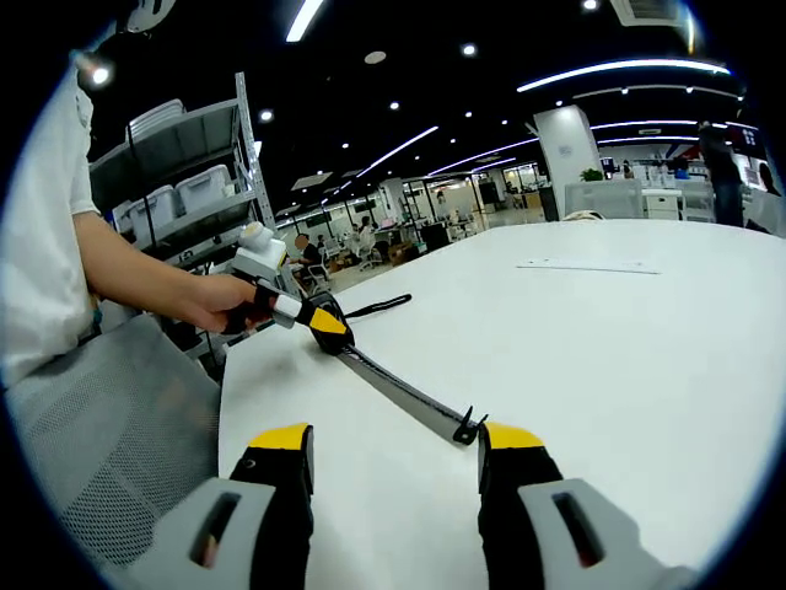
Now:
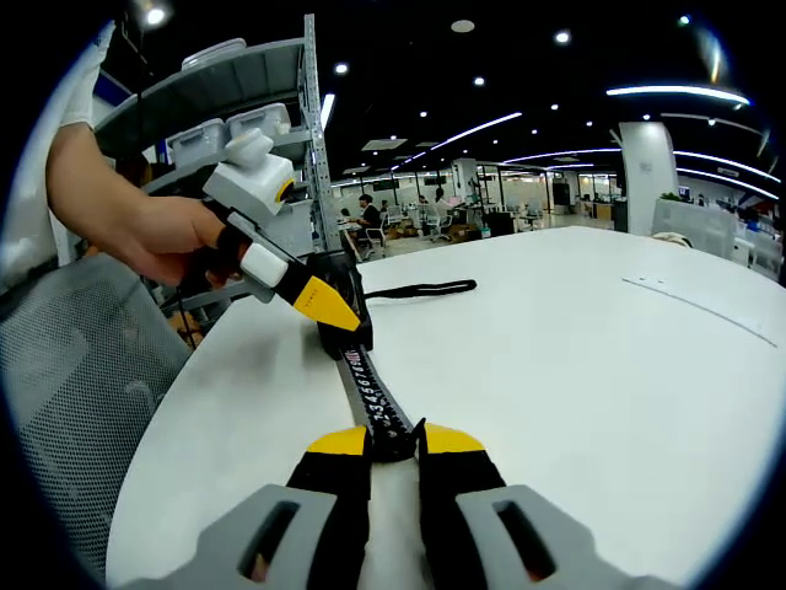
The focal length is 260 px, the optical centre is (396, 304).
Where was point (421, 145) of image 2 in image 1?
[347, 175]
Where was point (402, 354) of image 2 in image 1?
[374, 343]
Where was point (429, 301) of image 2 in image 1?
[381, 315]
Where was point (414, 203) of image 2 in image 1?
[349, 232]
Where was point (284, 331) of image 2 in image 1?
[291, 351]
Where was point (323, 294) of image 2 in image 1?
[325, 318]
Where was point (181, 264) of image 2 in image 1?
[225, 317]
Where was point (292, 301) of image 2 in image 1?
[308, 325]
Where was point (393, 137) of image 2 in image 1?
[319, 172]
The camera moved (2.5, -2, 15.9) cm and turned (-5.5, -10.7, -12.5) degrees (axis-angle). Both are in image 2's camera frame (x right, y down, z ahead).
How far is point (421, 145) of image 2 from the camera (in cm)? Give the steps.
Match in image 1: (347, 175)
Lens distortion: too large to triangulate
Depth ≈ 502.8 cm
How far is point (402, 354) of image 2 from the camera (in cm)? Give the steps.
Match in image 1: (374, 343)
Lens distortion: small
Without the rotation = (374, 343) rotated by (5.5, 10.7, 12.5) degrees = (417, 318)
Disparity in y = 318 − 354 = -36 px
Pixels from centre = 318 − 304 = 14 px
Depth = (focal length × move down − pixels from centre × move ahead) ÷ disparity = (260 × (-2) − 14 × 15.9) ÷ (-36) = (-520 − 222.6) ÷ (-36) = -742.6 ÷ (-36) = 20.6 cm
